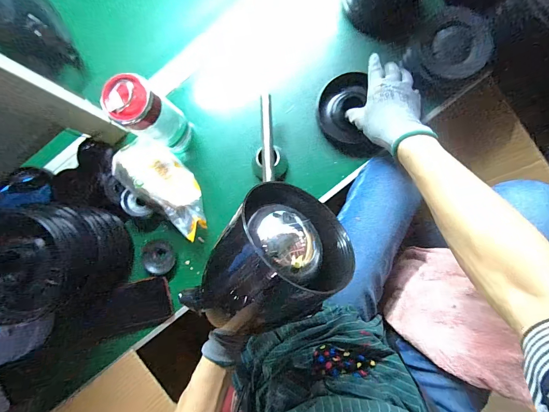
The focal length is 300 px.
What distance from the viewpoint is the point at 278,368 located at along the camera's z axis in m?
0.444

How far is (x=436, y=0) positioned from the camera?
45.0 cm

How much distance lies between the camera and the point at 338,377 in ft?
1.343

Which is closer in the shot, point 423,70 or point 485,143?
point 423,70

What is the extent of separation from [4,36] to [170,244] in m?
0.436

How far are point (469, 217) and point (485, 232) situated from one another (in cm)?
2.0

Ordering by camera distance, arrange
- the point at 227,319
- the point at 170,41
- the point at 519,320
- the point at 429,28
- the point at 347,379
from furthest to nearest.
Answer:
1. the point at 170,41
2. the point at 429,28
3. the point at 347,379
4. the point at 227,319
5. the point at 519,320

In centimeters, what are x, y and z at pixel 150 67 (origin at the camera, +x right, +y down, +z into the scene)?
(-27.6, -30.7, 67.2)

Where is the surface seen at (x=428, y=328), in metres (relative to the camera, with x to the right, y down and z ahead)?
(0.232, 0.184, 0.455)

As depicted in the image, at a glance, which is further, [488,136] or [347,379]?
[488,136]

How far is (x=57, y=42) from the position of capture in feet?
1.784

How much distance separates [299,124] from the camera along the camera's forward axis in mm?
537

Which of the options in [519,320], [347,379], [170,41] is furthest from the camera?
[170,41]

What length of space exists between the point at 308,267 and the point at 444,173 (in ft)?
0.606

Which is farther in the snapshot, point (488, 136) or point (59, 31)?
point (488, 136)

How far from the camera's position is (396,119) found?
410mm

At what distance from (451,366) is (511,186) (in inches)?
10.77

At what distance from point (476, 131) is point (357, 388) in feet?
1.777

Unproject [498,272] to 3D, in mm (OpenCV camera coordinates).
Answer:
(213, 63, 288)

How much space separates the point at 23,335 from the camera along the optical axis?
1.510ft

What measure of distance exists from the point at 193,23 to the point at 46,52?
0.308 metres

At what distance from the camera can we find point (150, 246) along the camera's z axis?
542mm

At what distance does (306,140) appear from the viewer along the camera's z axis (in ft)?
1.768
